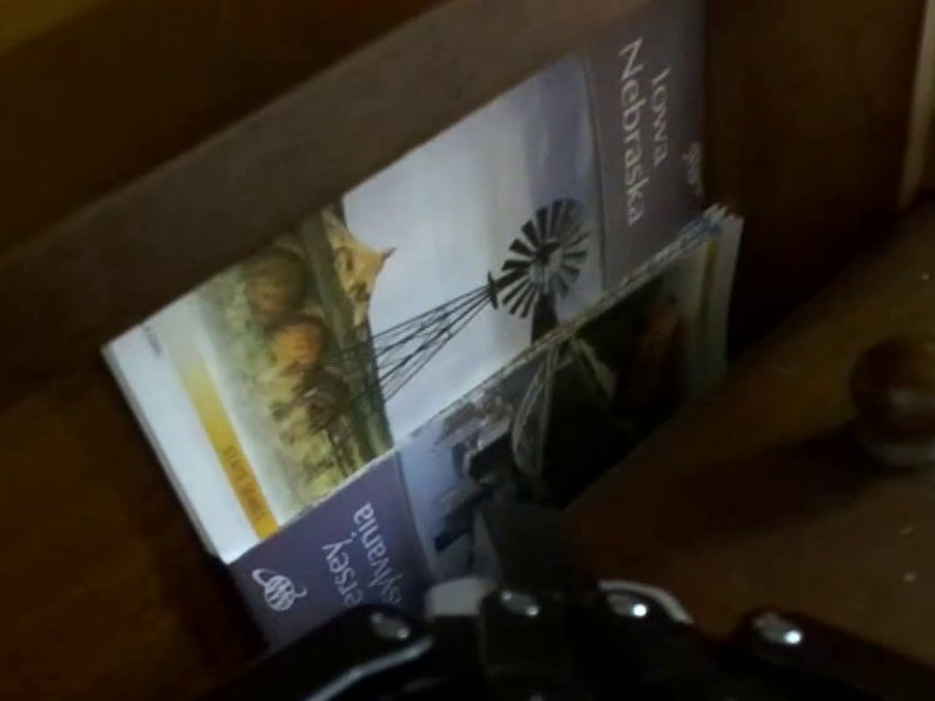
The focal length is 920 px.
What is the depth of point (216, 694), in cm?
10.7
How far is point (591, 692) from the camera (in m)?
0.100
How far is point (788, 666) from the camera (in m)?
0.113
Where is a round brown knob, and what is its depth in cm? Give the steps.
Pixel: (919, 381)
Edge pixels: (919, 337), (919, 465)
Size in the image = 465 - 337 = 128 px
Actual size ~ 3.0 cm
Depth = focal length * actual size / size in the image = 920 * 3.0 / 128 = 21.6 cm
